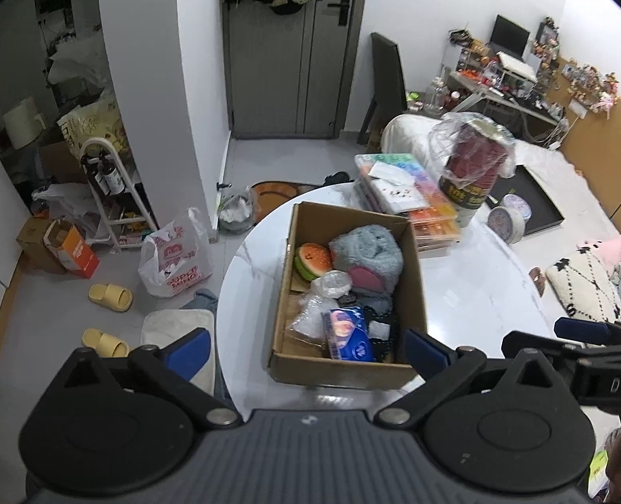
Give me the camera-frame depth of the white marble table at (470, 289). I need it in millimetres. 435 mm
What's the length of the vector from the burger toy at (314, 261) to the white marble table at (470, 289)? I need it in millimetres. 271 mm
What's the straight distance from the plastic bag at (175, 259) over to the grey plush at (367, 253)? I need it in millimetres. 845 mm
